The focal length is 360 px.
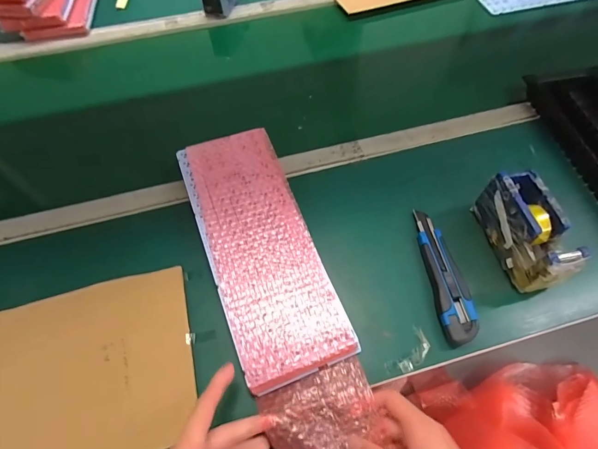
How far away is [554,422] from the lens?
926mm

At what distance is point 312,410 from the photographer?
0.375 meters

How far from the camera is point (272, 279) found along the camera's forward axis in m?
0.426

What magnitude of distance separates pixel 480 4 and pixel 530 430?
3.337 feet

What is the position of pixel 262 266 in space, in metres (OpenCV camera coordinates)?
(-0.043, 0.050, 0.433)

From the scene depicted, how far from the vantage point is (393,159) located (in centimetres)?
55.3

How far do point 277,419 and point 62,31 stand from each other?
2.730 feet

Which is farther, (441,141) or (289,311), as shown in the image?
(441,141)

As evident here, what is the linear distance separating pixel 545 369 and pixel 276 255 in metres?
1.033

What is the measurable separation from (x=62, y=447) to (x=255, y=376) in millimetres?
496

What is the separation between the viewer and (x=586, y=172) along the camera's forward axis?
0.517 meters

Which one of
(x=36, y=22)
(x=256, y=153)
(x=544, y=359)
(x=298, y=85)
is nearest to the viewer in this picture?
(x=256, y=153)

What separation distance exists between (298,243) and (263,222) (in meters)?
0.055

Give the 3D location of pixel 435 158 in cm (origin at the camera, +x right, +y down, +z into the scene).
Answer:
(21.1, -10.1, 55.7)

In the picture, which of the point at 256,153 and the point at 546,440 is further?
the point at 546,440

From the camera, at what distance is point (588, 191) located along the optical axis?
1.687 ft

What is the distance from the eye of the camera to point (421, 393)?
1024 mm

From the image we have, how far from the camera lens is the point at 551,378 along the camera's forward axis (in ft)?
3.387

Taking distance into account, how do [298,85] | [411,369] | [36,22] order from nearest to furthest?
[411,369], [36,22], [298,85]

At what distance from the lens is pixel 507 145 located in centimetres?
55.9

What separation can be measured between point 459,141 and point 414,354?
0.340 m

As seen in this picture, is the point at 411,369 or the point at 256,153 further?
the point at 256,153

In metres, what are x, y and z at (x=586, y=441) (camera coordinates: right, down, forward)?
(0.726, 0.547, 0.912)
